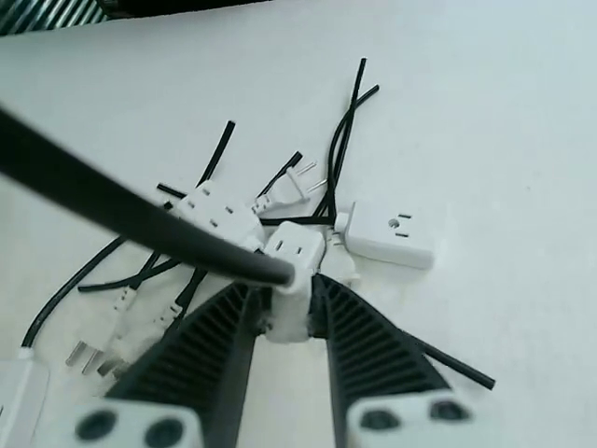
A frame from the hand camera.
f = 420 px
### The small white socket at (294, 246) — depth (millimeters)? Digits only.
239

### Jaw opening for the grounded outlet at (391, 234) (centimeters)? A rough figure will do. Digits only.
3

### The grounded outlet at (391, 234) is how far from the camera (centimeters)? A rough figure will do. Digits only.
24

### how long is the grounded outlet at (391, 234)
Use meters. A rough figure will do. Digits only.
0.06

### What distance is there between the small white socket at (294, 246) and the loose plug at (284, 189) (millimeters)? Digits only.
49

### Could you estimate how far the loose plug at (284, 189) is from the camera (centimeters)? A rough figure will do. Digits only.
27

